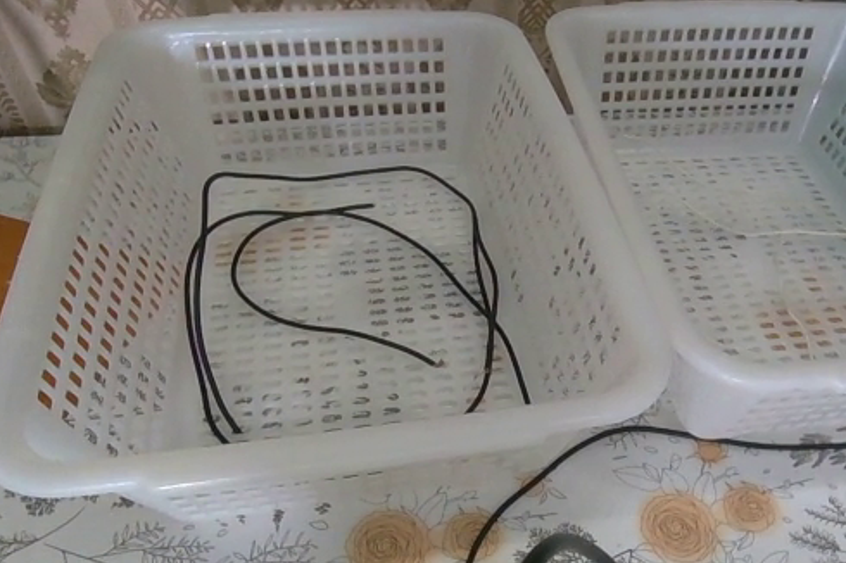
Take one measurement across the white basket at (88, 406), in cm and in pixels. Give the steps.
Physical size ~ 26.5 cm
Opposite edges: (11, 289), (613, 219)
Size in pixels = sqrt((613 - 11)**2 + (289 - 219)**2) = 606 px
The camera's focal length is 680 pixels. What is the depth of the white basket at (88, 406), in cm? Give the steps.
Distance from the camera = focal length * physical size / size in pixels = 680 * 26.5 / 606 = 29.7 cm
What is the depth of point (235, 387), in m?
0.375
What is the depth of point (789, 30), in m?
0.502
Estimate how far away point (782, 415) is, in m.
0.342
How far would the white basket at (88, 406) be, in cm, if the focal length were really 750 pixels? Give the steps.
Distance from the camera = focal length * physical size / size in pixels = 750 * 26.5 / 606 = 32.8 cm
